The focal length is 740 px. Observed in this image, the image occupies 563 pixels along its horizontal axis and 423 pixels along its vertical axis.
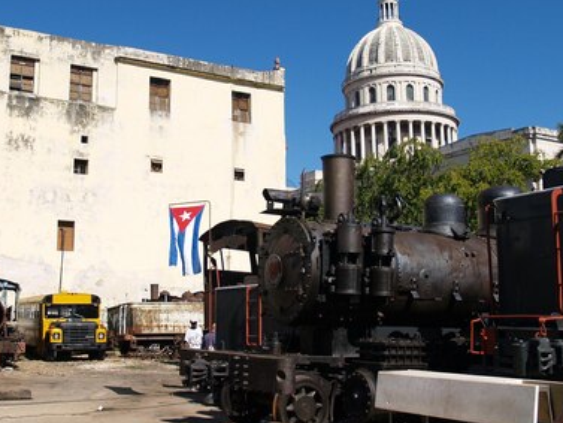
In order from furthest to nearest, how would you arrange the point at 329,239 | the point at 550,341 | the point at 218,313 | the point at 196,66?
the point at 196,66 → the point at 218,313 → the point at 329,239 → the point at 550,341

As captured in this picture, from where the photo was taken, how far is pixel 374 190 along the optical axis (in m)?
38.8

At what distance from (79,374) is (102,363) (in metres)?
3.46

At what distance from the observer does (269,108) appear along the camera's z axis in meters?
35.4

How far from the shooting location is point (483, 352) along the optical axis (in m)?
8.84

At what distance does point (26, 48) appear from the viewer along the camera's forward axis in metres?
30.2

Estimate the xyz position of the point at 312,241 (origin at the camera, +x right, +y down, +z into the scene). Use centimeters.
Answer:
(41, 40, 996)

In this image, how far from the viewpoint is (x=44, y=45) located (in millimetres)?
30566

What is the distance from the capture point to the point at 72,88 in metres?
31.1

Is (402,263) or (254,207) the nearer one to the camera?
(402,263)

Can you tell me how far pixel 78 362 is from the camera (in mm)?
24342

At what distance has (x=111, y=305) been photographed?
101ft

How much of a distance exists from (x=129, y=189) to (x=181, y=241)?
5.47m

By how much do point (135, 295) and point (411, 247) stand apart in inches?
888

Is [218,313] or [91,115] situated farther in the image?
[91,115]

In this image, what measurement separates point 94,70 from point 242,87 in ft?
23.2

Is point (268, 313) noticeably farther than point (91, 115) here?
No

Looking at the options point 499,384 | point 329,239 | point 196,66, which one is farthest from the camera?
point 196,66

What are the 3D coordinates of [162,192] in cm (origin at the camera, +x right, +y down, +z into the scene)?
(-525, -85, 3219)

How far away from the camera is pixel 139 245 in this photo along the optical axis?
31704mm

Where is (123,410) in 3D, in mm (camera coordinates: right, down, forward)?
(-2805, 3518, 13017)

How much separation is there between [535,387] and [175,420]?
282 inches

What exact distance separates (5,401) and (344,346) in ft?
24.7
